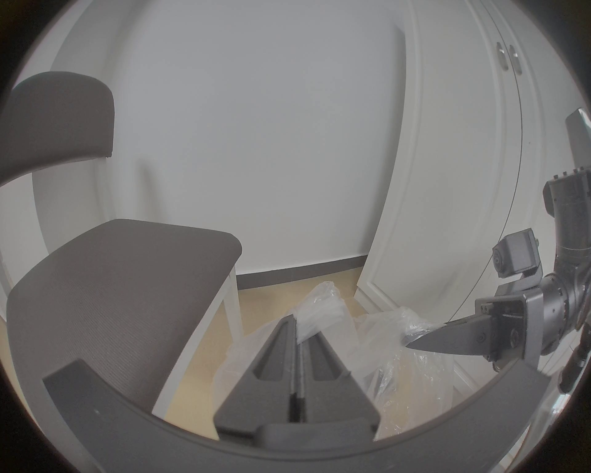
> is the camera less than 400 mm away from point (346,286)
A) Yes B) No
B
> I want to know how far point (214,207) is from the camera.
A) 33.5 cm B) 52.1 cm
B
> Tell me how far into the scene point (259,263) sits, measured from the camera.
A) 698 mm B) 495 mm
A
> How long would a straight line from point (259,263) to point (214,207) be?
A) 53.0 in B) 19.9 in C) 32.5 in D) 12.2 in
D
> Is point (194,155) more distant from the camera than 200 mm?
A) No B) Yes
B
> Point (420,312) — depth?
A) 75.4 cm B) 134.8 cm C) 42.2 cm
C
